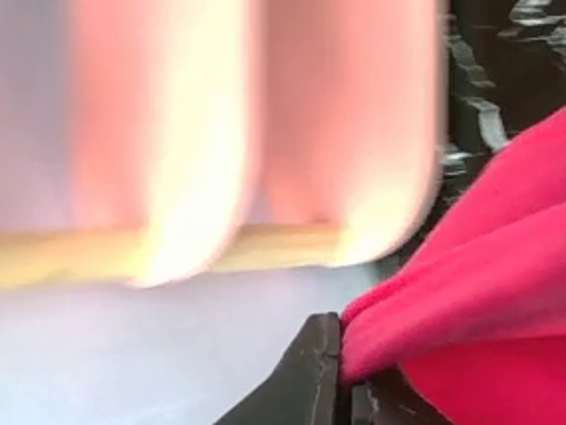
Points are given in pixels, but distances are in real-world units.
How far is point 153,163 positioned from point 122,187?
0.120ft

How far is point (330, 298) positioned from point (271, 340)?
0.234 feet

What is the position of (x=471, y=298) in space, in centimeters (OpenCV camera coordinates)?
(2.9, 1.3, 11.8)

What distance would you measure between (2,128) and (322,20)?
0.239m

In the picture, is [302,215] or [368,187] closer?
[368,187]

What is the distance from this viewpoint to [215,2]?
16.52 inches

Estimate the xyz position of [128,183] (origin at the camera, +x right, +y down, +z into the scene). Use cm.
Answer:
(-9.3, -1.7, 48.5)

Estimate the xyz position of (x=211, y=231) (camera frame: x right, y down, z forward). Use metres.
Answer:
(-0.038, 0.010, 0.427)

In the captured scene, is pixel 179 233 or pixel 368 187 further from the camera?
pixel 368 187

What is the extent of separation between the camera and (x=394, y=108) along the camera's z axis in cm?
53.9

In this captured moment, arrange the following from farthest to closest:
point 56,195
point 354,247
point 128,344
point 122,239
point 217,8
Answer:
1. point 354,247
2. point 56,195
3. point 128,344
4. point 122,239
5. point 217,8

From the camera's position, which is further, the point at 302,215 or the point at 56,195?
the point at 302,215

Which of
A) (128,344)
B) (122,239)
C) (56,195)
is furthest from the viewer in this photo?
(56,195)

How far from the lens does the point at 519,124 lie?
497mm

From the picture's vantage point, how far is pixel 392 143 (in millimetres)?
541

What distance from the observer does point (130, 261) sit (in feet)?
1.488

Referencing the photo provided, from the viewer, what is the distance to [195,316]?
52.6 cm

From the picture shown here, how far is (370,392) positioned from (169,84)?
0.371 metres

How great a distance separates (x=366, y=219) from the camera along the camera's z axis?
1.836 ft

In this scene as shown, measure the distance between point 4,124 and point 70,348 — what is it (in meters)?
0.168

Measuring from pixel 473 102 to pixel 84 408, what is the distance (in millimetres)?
315

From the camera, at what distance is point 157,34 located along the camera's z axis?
0.459 metres

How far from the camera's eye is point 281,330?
560 mm
